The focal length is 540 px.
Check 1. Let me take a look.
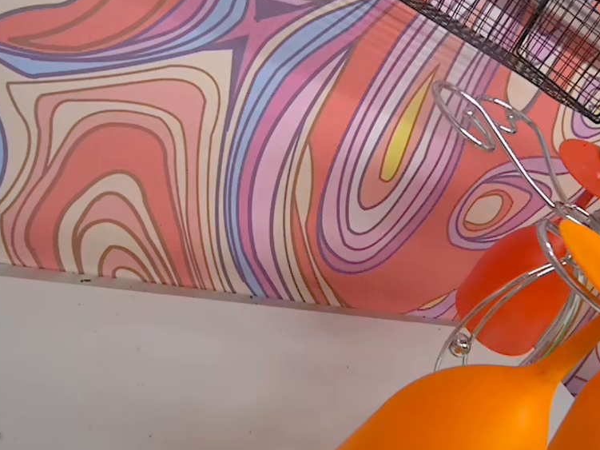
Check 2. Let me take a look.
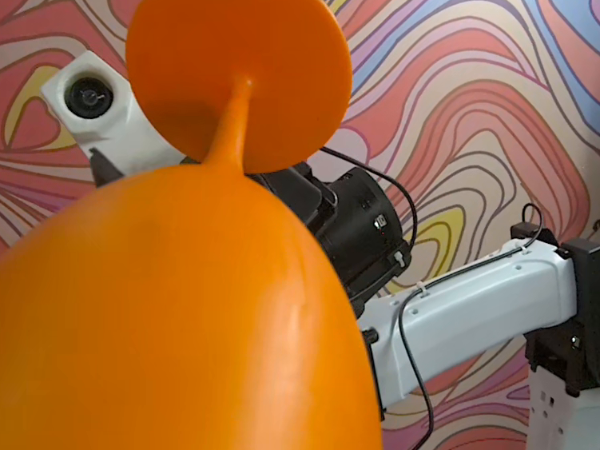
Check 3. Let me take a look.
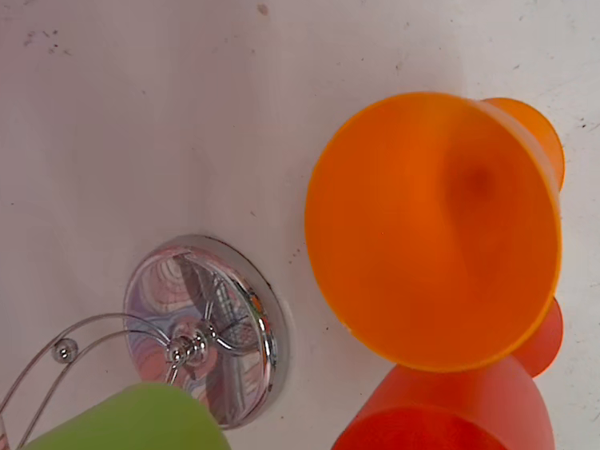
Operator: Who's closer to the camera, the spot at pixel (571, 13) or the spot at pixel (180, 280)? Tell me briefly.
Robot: The spot at pixel (571, 13) is in front.
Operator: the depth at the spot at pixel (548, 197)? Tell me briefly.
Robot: Roughly 14.5 centimetres from the viewpoint.
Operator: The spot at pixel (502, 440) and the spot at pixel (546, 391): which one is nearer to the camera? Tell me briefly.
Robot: Pretty sure it's the spot at pixel (502, 440).
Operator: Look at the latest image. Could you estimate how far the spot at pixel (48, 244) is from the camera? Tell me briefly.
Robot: 51.8 centimetres from the camera.
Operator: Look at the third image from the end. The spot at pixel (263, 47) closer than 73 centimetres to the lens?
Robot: Yes.
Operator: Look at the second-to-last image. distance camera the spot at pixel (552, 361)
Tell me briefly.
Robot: Looks like 42.8 centimetres.
